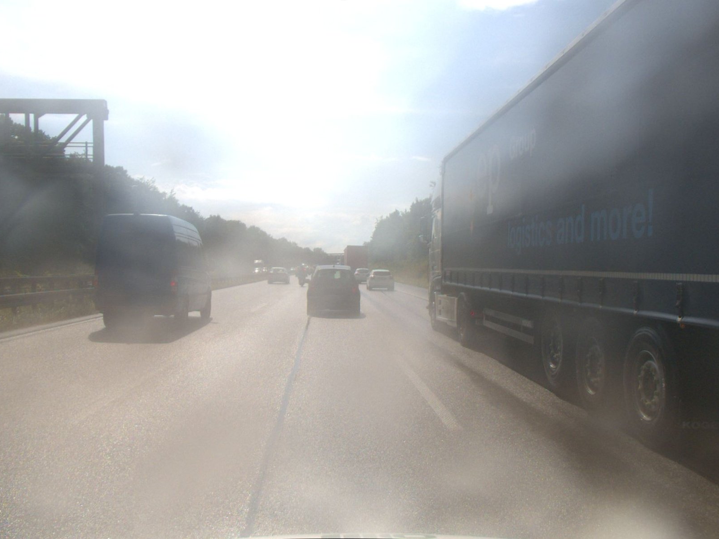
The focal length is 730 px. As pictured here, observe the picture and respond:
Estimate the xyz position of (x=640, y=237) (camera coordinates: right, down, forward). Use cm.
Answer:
(249, -27, 650)

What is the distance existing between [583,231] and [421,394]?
2.74 m

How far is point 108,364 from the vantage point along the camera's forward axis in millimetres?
11284

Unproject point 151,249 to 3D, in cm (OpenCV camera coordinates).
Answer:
(-461, -42, 1592)

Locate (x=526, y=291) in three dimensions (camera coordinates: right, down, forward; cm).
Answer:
(233, 30, 1022)

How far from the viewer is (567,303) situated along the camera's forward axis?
850 cm

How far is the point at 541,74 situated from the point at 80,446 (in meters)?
7.02

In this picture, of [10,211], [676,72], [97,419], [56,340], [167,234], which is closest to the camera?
[676,72]

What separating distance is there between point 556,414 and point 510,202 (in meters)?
4.08

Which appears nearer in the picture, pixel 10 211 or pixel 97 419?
pixel 97 419

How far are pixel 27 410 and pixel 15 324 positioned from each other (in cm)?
1052

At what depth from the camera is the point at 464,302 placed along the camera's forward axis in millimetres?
14898

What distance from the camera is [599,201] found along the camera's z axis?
7.73 meters

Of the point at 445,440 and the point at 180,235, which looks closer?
the point at 445,440

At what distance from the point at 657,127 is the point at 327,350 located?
830 cm

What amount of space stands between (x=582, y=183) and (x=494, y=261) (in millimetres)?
4077

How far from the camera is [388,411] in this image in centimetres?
788

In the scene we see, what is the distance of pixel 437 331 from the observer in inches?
717

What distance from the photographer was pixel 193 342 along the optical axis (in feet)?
48.8

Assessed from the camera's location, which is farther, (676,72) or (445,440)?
(445,440)

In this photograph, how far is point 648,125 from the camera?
21.0 feet

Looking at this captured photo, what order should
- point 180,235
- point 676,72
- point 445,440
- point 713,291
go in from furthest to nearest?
point 180,235
point 445,440
point 676,72
point 713,291

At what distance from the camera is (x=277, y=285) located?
65.8 metres
